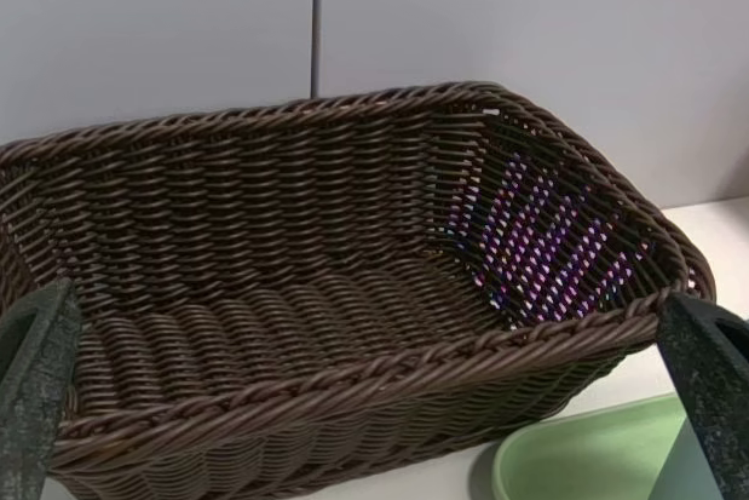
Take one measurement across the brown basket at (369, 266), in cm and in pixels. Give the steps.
True size ≈ 18.8 cm
Edges: (283, 106), (359, 476)
Size in pixels = √((359 - 283)² + (476 - 106)²) = 378 px
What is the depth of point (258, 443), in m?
0.29
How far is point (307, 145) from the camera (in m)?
0.41
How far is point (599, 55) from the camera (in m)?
0.44
